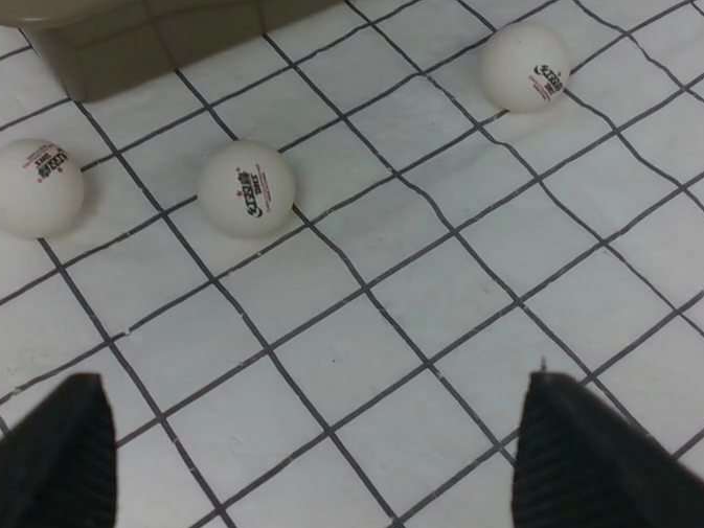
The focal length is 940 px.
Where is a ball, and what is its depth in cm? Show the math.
Position in the image: (35, 179)
Opposite edges: (33, 139), (33, 238)
Size in the image = 238 - 139 = 99 px
Actual size ≈ 4.0 cm
Depth = focal length × actual size / size in the image = 940 × 4.0 / 99 = 38.0 cm
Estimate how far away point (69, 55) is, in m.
0.388
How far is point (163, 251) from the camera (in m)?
0.391
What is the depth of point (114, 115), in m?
0.431
